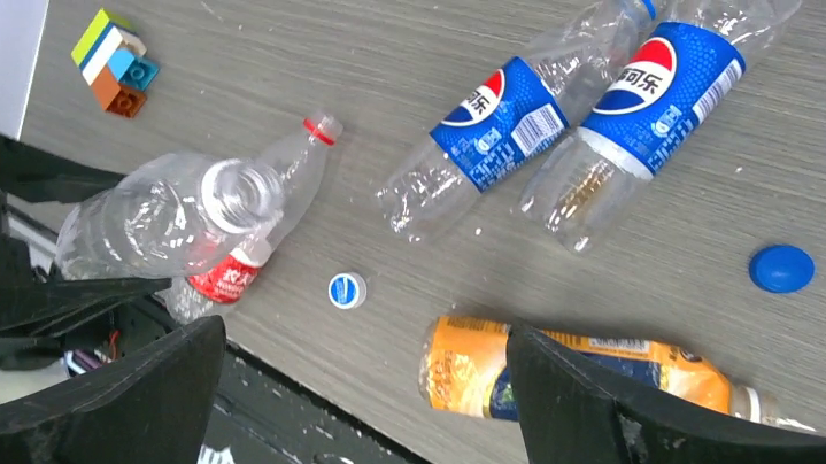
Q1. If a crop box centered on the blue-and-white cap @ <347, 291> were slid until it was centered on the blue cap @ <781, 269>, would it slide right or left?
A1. Right.

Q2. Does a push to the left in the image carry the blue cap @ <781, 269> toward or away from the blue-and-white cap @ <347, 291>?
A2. Toward.

